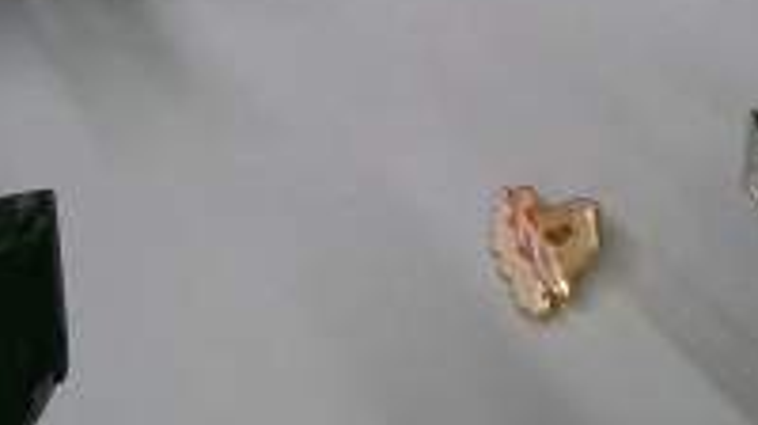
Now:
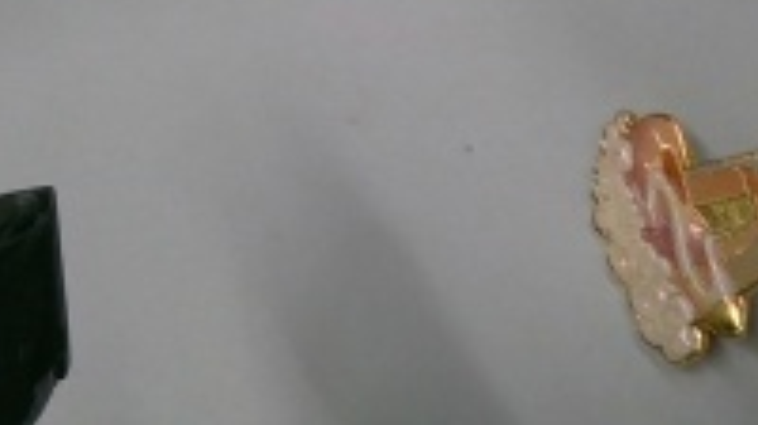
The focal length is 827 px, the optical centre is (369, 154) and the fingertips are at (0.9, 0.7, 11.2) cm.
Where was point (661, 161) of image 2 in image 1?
[525, 210]
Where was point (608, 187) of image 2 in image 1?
[498, 228]
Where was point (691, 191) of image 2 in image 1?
[540, 225]
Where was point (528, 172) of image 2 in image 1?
[453, 224]
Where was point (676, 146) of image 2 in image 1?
[532, 202]
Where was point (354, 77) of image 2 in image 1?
[349, 177]
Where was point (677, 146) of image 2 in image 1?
[533, 202]
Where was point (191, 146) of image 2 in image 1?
[245, 222]
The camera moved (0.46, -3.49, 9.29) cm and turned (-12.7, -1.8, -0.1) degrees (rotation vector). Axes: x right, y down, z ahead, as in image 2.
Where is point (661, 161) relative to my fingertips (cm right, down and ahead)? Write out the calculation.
Match in image 1: (525, 210)
Lens distortion: small
Without the rotation = (525, 210) rotated by (12.7, 1.8, 0.1) degrees = (554, 26)
Parallax in y = 26 - 161 = -135 px
Pixels from centre = 26 - 154 = -128 px
Depth = (focal length * move down - pixels from centre * move ahead) / parallax = (827 * (-3.49) - (-128) * 9.29) / (-135) = (-2886.23 - (-1189.12)) / (-135) = -1697.11 / (-135) = 12.6 cm
Right of the camera = (x - centre x) * depth / focal length = (661 - 369) * 12.6 / 827 = 4.4 cm
Down from the camera = (y - centre y) * depth / focal length = (161 - 154) * 12.6 / 827 = 0.1 cm
From the fingertips = (right, down, depth) - fingertips = (4.4, 0.1, 12.6) - (0.9, 0.7, 11.2) = (3.5, -0.6, 1.4) cm
Between the fingers? maybe
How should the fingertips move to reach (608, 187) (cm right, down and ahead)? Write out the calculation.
Match in image 1: (498, 228)
Lens distortion: small
Without the rotation = (498, 228) rotated by (12.7, 1.8, 0.1) degrees = (526, 44)
Parallax in y = 44 - 187 = -143 px
Pixels from centre = 44 - 154 = -110 px
Depth = (focal length * move down - pixels from centre * move ahead) / parallax = (827 * (-3.49) - (-110) * 9.29) / (-143) = (-2886.23 - (-1021.9)) / (-143) = -1864.33 / (-143) = 13.0 cm
Right of the camera = (x - centre x) * depth / focal length = (608 - 369) * 13.0 / 827 = 3.8 cm
Down from the camera = (y - centre y) * depth / focal length = (187 - 154) * 13.0 / 827 = 0.5 cm
From the fingertips = (right, down, depth) - fingertips = (3.8, 0.5, 13.0) - (0.9, 0.7, 11.2) = (2.9, -0.2, 1.8) cm
Between the fingers? no
